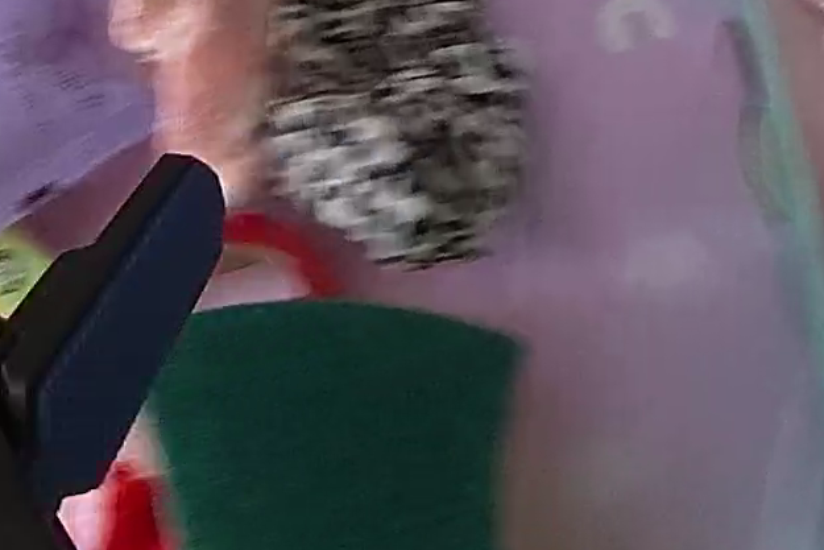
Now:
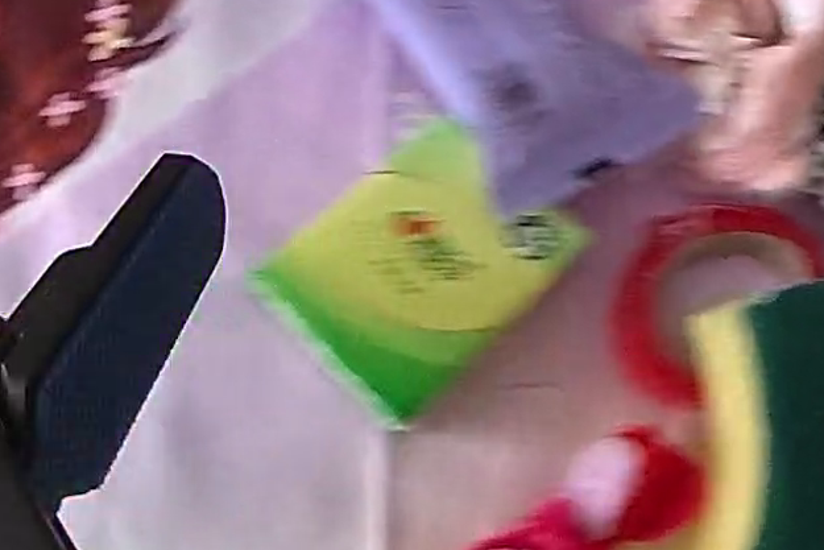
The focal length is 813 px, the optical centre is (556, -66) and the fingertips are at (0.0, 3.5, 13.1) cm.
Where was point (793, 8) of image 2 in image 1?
out of view
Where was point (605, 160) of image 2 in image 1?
[47, 186]
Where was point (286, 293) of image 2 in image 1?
out of view
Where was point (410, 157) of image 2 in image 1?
out of view
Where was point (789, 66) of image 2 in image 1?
[189, 56]
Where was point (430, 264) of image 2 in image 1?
out of view
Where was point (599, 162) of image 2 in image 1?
[41, 190]
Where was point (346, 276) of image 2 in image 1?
out of view
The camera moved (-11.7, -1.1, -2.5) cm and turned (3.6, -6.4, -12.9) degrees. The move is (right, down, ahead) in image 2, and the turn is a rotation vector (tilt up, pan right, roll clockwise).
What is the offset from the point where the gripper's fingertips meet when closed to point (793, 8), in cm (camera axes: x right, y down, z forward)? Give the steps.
In image 1: out of view, so can't triangulate
Depth by eye ≈ 19.5 cm
Right of the camera ≈ 5.9 cm
Down from the camera ≈ 1.8 cm
Offset = (right, down, depth) − fingertips = (5.9, 1.8, 19.5) − (0.0, 3.5, 13.1) = (5.9, -1.7, 6.4) cm
Would closing now pinch that exact spot? no
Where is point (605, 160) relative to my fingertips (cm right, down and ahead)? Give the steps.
In image 1: (47, 186)
Lens distortion: too large to triangulate
Depth by eye ≈ 18.1 cm
Right of the camera ≈ 1.1 cm
Down from the camera ≈ 5.2 cm
Offset = (right, down, depth) − fingertips = (1.1, 5.2, 18.1) − (0.0, 3.5, 13.1) = (1.1, 1.7, 5.0) cm
Would closing now pinch that exact spot? no
